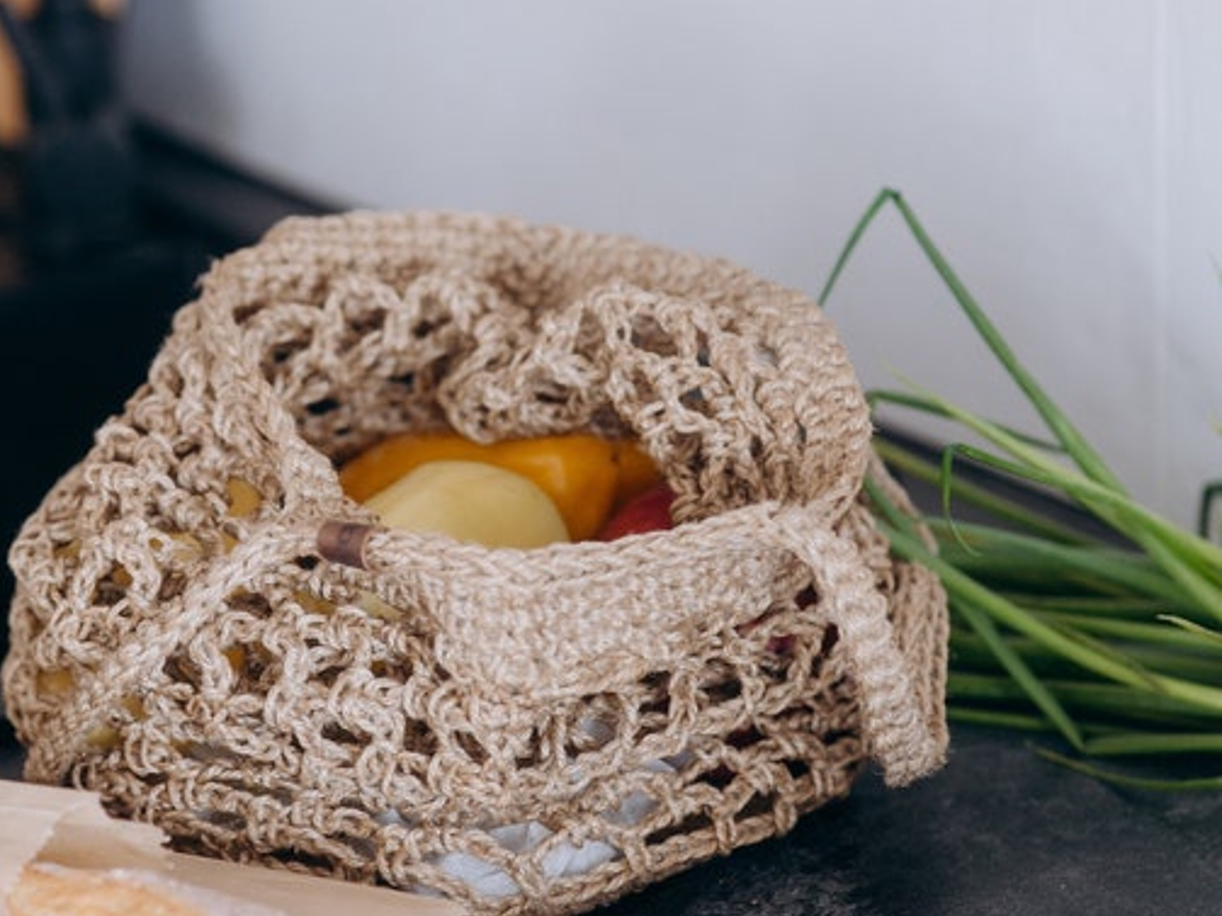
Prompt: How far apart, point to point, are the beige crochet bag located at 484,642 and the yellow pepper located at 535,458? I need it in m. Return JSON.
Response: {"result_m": 0.152}

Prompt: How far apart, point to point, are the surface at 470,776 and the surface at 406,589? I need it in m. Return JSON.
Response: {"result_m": 0.062}

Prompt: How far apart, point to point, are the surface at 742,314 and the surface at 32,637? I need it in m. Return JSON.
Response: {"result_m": 0.265}

